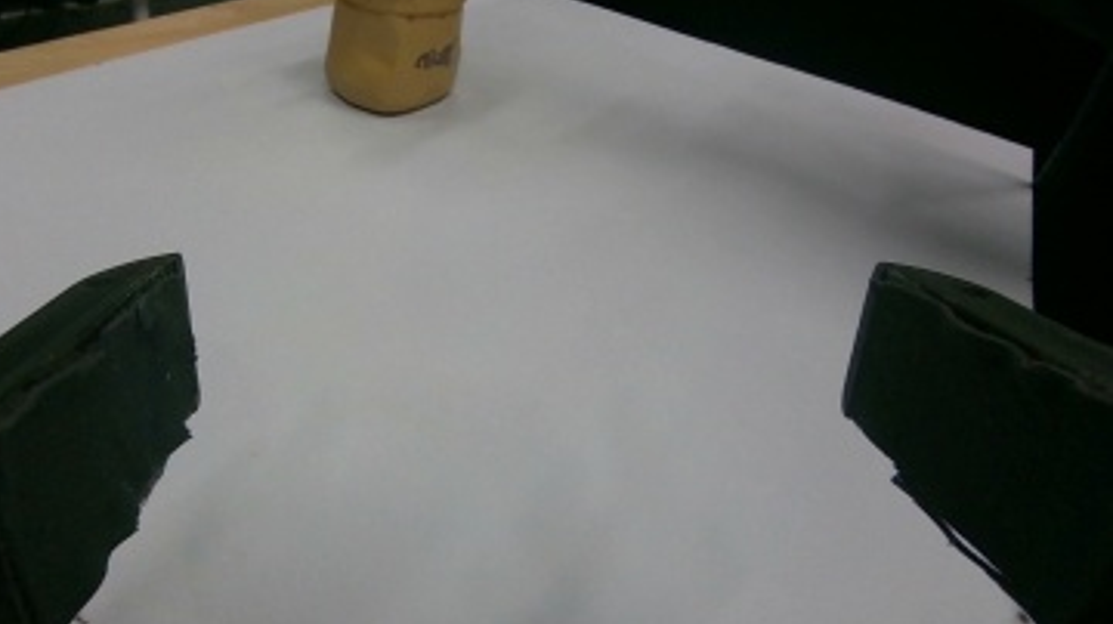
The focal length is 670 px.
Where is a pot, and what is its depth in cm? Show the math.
Pixel: (400, 29)
Opposite edges: (335, 7), (461, 23)
Size in the image = √((461 − 335)² + (23 − 7)²) = 127 px
Actual size ≈ 7.4 cm
Distance = focal length × actual size / size in the image = 670 × 7.4 / 127 = 39.0 cm
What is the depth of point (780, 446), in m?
0.237
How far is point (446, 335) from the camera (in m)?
0.262
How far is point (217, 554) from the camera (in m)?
0.183
